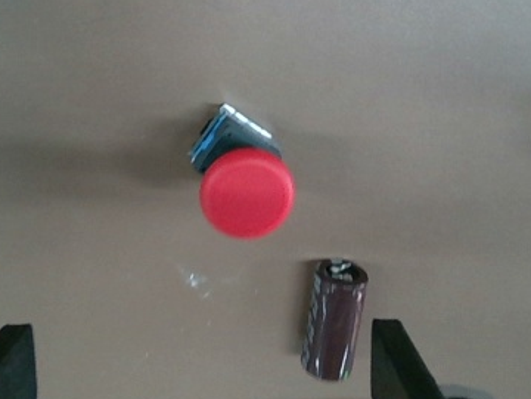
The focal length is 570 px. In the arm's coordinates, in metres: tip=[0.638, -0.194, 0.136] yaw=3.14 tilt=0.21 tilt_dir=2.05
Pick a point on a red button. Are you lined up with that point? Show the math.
Red button: pixel (248, 189)
Going straight down, the gripper lands at: (195, 164)
Offset right in the image ≈ 0.020 m
Offset up in the image ≈ 0.016 m (measured parallel to the ground, though from here the point appears below the landing spot)
Image right, in the arm's axes = (cos(yaw), sin(yaw)) = (cos(3.14), sin(3.14)) = (-1.000, 0.002)
Image up, in the arm's axes = (-sin(yaw), cos(yaw)) = (-0.002, -1.000)
Move = offset right · image right + offset up · image up = 0.020 · (-1.000, 0.002) + 0.016 · (-0.002, -1.000) = (-0.020, -0.016) m
Target = tip + move = (0.638, -0.194) + (-0.020, -0.016) = (0.618, -0.210) m
Distance to move = √((-0.020)² + (-0.016)²) = 0.026 m
Lined up (within 0.02 m)? 0.026 ≥ 0.02, so no
